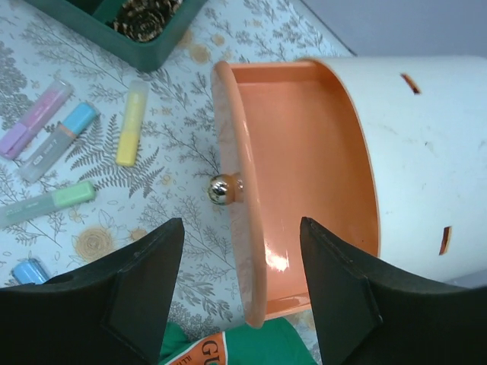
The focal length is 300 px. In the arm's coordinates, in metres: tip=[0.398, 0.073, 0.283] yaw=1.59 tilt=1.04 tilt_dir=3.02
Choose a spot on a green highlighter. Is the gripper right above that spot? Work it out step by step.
Green highlighter: at (51, 201)
Spot straight below the gripper: (199, 229)
Offset right in the picture ≈ -0.179 m
Offset up in the picture ≈ 0.032 m
Picture right, in the arm's axes = (cos(yaw), sin(yaw)) = (cos(1.59), sin(1.59)) = (-0.019, 1.000)
Picture up, in the arm's axes = (-sin(yaw), cos(yaw)) = (-1.000, -0.019)
Move = offset right × picture right + offset up × picture up = -0.179 × (-0.019, 1.000) + 0.032 × (-1.000, -0.019) = (-0.029, -0.180) m
New position = tip + move = (0.398, 0.073) + (-0.029, -0.180) = (0.369, -0.107) m
Distance to move = √((-0.029)² + (-0.180)²) = 0.182 m
Lined up (within 0.02 m)? 0.182 ≥ 0.02, so no
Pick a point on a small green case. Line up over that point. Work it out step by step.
Small green case: at (87, 17)
Spot straight below the gripper: (199, 229)
Offset right in the picture ≈ -0.137 m
Offset up in the picture ≈ 0.232 m
Picture right, in the arm's axes = (cos(yaw), sin(yaw)) = (cos(1.59), sin(1.59)) = (-0.019, 1.000)
Picture up, in the arm's axes = (-sin(yaw), cos(yaw)) = (-1.000, -0.019)
Move = offset right × picture right + offset up × picture up = -0.137 × (-0.019, 1.000) + 0.232 × (-1.000, -0.019) = (-0.229, -0.141) m
New position = tip + move = (0.398, 0.073) + (-0.229, -0.141) = (0.169, -0.068) m
Distance to move = √((-0.229)² + (-0.141)²) = 0.269 m
Lined up before the move (within 0.02 m)? 0.269 ≥ 0.02, so no
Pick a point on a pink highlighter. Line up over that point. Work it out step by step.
Pink highlighter: at (56, 94)
Spot straight below the gripper: (199, 229)
Offset right in the picture ≈ -0.187 m
Offset up in the picture ≈ 0.170 m
Picture right, in the arm's axes = (cos(yaw), sin(yaw)) = (cos(1.59), sin(1.59)) = (-0.019, 1.000)
Picture up, in the arm's axes = (-sin(yaw), cos(yaw)) = (-1.000, -0.019)
Move = offset right × picture right + offset up × picture up = -0.187 × (-0.019, 1.000) + 0.170 × (-1.000, -0.019) = (-0.166, -0.190) m
New position = tip + move = (0.398, 0.073) + (-0.166, -0.190) = (0.232, -0.117) m
Distance to move = √((-0.166)² + (-0.190)²) = 0.252 m
Lined up before the move (within 0.02 m)? 0.252 ≥ 0.02, so no
